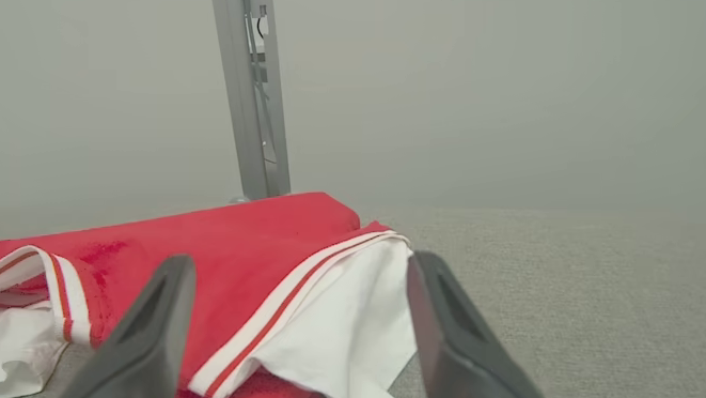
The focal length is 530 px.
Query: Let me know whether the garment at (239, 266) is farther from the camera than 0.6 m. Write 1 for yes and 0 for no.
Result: 0
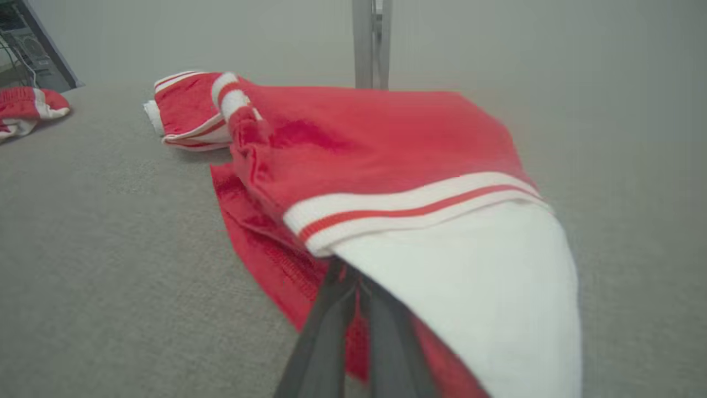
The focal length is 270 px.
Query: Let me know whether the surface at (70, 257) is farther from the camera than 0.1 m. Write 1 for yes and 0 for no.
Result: 1
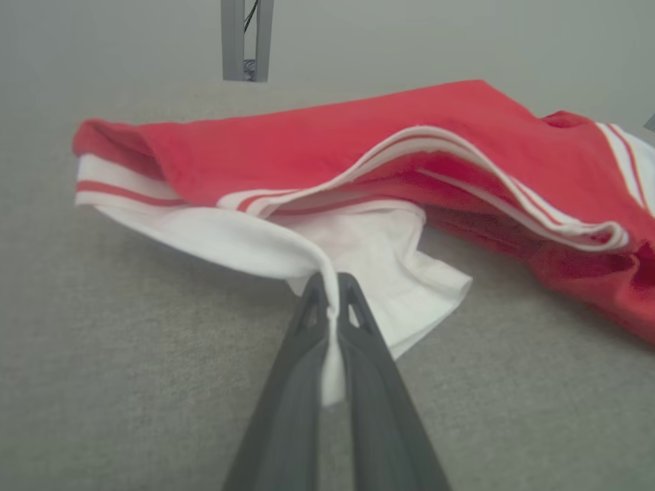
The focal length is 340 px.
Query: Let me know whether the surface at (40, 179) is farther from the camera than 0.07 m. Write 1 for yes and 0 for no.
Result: 1
